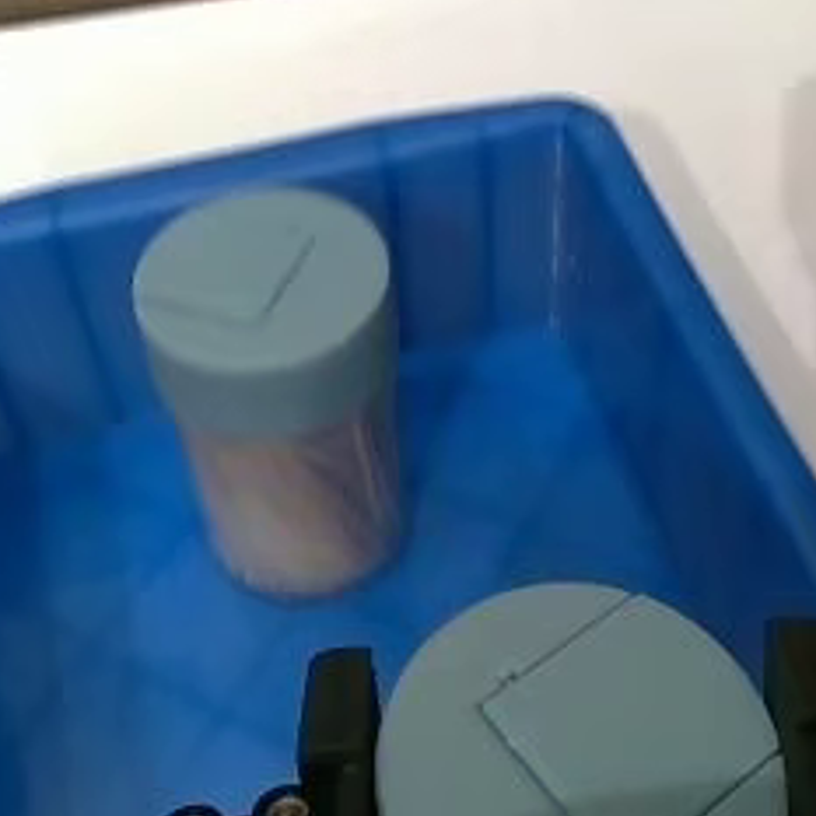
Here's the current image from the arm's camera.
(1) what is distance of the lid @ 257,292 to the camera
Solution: The lid @ 257,292 sits about 26.2 centimetres away.
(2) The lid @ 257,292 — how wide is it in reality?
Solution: I'd say 4.7 centimetres.
